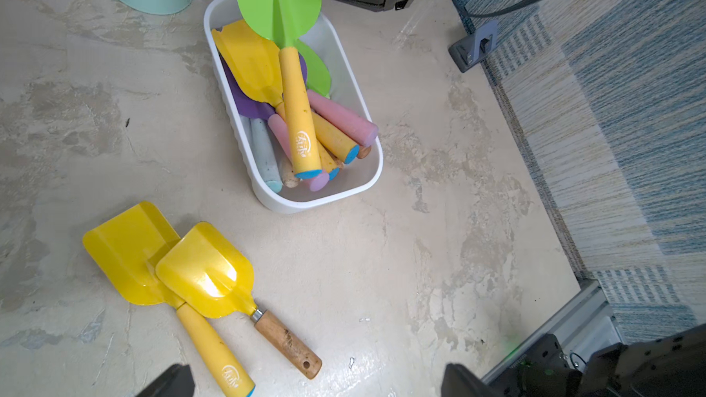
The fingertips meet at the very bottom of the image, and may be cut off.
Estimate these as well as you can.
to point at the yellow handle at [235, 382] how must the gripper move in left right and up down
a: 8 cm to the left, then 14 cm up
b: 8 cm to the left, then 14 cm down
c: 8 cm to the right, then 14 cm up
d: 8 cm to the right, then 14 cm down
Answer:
b: 8 cm to the left, then 14 cm down
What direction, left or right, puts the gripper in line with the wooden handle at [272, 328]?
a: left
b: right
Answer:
a: left
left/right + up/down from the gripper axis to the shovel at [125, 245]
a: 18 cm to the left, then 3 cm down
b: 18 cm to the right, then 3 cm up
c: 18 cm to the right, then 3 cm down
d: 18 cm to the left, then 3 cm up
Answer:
a: 18 cm to the left, then 3 cm down
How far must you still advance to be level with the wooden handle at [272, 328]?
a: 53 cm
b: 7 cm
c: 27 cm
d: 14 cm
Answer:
d: 14 cm
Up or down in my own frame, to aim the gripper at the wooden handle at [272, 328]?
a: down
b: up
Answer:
a: down
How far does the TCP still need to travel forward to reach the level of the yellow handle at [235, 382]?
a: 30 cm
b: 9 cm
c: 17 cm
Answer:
b: 9 cm
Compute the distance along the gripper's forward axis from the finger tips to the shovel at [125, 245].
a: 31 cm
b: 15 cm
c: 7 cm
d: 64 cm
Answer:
b: 15 cm
